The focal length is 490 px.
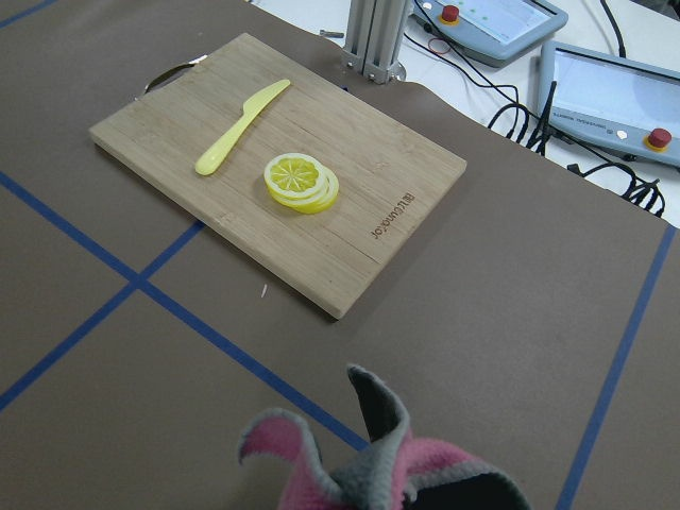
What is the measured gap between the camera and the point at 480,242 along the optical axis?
1.644ft

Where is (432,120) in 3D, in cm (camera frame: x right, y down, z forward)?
(11.0, -15.9, 58.9)

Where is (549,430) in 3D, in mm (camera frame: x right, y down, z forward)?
(172, 147, 405)

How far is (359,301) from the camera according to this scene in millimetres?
450

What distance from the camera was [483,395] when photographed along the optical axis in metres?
0.415

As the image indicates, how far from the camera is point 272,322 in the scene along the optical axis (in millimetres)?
430

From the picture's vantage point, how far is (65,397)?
37.9 cm

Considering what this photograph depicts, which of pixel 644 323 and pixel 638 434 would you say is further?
pixel 644 323

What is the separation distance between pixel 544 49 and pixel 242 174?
618mm

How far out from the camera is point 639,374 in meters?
0.442

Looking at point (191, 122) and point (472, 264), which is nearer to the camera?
point (472, 264)

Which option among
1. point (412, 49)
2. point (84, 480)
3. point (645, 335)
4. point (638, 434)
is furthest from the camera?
point (412, 49)

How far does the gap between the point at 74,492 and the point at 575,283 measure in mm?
465

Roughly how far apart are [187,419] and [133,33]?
0.494m

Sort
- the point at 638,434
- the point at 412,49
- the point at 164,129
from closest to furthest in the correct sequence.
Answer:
1. the point at 638,434
2. the point at 164,129
3. the point at 412,49

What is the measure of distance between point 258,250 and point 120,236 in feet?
0.432

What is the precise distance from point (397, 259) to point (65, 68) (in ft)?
1.471

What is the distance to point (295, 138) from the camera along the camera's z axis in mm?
529

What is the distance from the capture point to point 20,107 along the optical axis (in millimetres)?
532

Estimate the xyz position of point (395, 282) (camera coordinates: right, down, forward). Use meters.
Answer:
(0.052, 0.027, 0.465)

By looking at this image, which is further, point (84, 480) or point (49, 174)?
point (49, 174)

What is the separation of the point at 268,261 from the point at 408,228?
140mm

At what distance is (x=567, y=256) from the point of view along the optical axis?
19.85 inches
